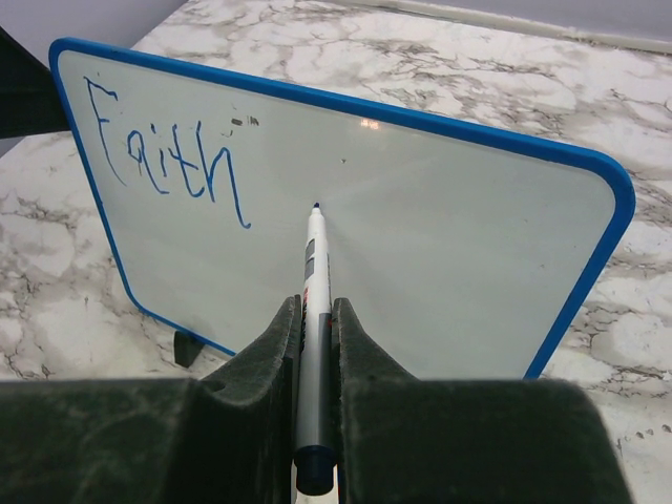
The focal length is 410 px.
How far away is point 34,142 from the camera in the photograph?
51.9cm

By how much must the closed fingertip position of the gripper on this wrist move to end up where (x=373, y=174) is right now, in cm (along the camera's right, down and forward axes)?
(2.1, -5.4, 3.0)

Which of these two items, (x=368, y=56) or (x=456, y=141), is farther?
(x=368, y=56)

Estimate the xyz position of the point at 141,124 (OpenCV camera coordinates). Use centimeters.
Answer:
(-11.0, -7.2, 22.6)

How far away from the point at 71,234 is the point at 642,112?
614 millimetres

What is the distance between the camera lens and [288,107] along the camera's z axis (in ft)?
0.590

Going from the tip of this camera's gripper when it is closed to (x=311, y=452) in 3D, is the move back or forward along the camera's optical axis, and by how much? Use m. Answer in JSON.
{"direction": "back", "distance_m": 0.061}

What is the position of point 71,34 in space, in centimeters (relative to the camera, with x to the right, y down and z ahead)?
(-37.7, -31.2, 57.3)

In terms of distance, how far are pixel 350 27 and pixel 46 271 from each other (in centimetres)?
48.6

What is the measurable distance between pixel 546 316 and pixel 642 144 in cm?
33.8

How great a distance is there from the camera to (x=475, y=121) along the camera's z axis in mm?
449

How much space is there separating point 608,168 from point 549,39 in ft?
1.572

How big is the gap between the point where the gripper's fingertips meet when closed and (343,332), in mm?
35

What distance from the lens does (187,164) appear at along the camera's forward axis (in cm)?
22.7

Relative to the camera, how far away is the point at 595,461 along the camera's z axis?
0.102 ft

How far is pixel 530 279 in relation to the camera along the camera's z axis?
17.6 cm

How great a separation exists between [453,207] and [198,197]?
0.146m

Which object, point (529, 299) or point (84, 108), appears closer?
point (529, 299)

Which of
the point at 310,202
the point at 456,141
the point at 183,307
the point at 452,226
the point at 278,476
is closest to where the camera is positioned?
the point at 278,476

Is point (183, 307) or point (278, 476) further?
point (183, 307)

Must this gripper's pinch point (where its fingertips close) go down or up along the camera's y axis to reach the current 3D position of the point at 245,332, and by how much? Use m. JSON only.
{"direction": "down", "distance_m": 0.036}

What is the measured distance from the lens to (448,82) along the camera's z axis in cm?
48.9

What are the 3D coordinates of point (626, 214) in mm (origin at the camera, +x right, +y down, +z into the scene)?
(102, -14, 145)

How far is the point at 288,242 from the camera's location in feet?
0.747

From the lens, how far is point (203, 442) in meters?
0.046

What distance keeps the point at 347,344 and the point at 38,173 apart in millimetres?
539

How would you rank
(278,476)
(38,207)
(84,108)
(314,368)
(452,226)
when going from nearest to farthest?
1. (278,476)
2. (314,368)
3. (452,226)
4. (84,108)
5. (38,207)
